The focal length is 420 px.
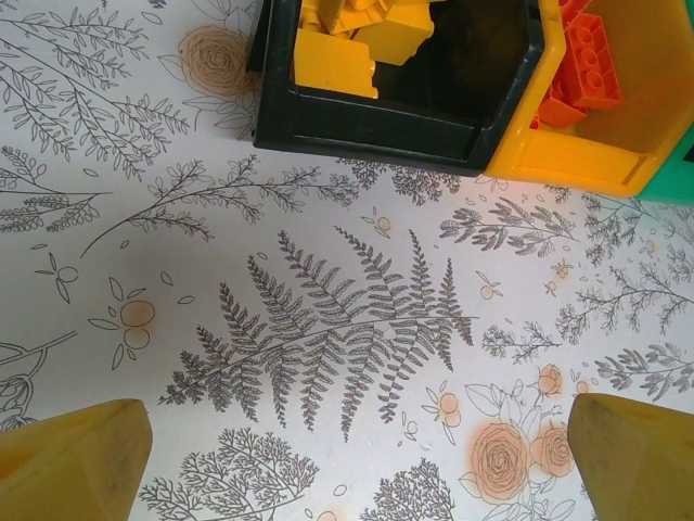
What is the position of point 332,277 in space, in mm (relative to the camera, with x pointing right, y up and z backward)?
(-9, -8, -210)

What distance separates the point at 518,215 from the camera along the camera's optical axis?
0.873 ft

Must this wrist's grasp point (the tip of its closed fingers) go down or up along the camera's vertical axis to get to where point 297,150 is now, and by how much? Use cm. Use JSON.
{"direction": "up", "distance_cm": 8.3}

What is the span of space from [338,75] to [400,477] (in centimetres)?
19.1

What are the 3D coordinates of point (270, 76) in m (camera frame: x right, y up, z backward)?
(-0.031, 0.071, -0.162)

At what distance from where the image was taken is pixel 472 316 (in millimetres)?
237

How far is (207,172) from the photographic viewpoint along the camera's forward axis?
197 millimetres

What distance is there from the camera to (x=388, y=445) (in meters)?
0.203

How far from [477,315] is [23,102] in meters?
0.238

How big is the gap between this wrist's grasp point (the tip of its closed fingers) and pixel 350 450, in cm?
11.5

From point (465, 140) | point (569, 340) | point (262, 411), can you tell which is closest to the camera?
point (262, 411)

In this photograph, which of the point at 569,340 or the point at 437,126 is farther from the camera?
the point at 569,340

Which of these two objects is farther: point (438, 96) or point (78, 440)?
point (438, 96)

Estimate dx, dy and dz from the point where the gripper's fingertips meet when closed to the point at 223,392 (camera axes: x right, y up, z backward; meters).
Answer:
(-0.056, -0.022, -0.086)

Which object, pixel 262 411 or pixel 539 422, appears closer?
pixel 262 411

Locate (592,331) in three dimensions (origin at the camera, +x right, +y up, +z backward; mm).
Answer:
(155, -45, -269)

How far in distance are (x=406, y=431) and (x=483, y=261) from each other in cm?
10.6

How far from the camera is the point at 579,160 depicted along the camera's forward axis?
9.36 inches

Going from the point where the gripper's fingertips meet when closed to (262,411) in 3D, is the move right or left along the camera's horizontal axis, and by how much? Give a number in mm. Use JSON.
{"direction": "left", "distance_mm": 40}

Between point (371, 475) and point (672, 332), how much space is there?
0.816 feet

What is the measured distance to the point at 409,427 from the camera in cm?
20.8

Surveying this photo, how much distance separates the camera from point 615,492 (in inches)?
3.11

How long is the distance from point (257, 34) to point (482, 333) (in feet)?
0.616

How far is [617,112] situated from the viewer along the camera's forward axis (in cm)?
27.1

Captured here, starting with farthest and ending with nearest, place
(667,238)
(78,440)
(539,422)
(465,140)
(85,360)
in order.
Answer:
(667,238), (539,422), (465,140), (85,360), (78,440)

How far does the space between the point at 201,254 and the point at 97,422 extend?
0.116 metres

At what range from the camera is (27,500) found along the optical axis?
6.1 cm
